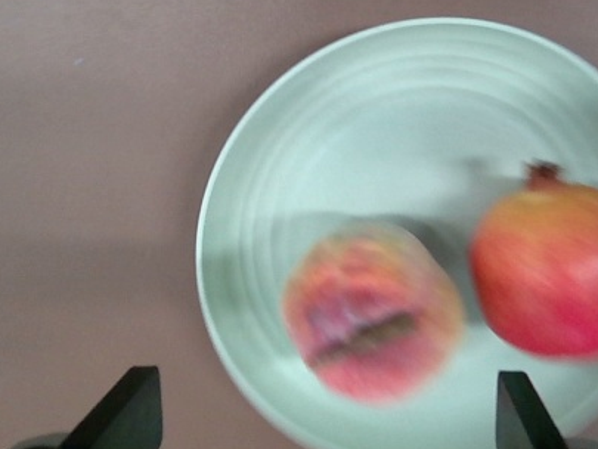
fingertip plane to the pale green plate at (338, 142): 12.0 centimeters
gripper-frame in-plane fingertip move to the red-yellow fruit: right: 8.6 centimeters, then up: 1.6 centimeters
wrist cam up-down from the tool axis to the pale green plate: up: 6.2 centimeters
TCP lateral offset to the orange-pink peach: right: 1.3 centimeters
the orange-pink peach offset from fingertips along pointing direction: 6.4 centimeters
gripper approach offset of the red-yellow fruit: 6.2 centimeters
